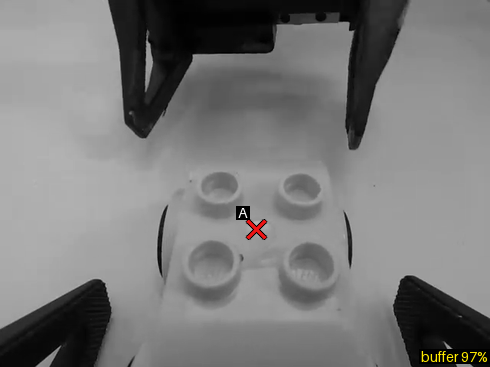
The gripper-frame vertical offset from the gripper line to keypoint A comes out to 3 cm up.
